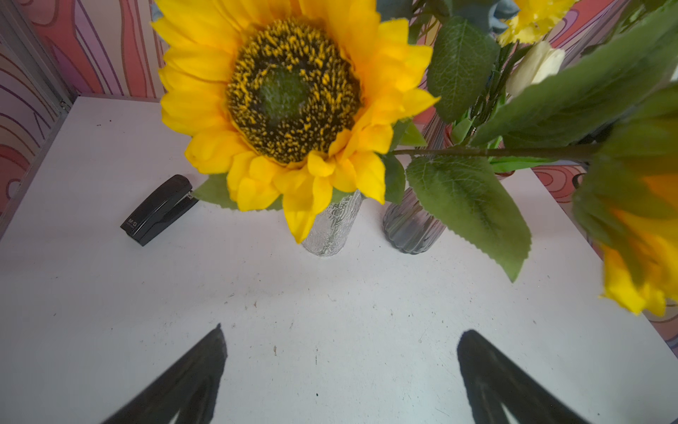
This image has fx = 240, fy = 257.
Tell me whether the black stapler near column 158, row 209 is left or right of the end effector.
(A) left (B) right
A
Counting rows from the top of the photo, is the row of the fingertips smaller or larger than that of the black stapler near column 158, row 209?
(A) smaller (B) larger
B
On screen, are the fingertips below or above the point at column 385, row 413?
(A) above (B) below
A
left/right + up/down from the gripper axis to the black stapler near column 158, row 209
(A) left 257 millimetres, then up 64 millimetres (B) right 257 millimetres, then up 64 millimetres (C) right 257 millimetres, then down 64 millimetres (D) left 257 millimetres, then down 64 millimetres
D
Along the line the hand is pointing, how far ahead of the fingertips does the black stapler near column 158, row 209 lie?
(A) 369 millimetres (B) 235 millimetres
B
